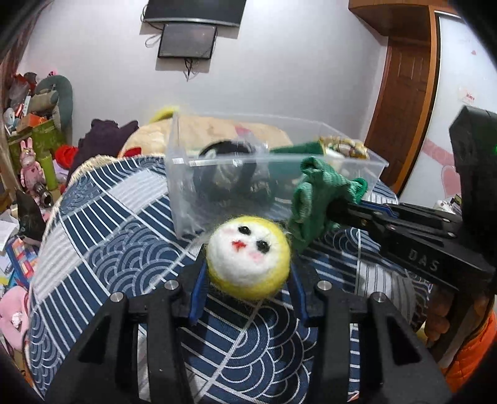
> If you counted objects on each side of the photo's vertical midline, which side's count, left or right, would leave out the dark garment near (106, 138)?
right
> Pulling the navy-and-white patterned cloth near (111, 239) to centre it in the picture: is the trailing edge its right or left side?
left
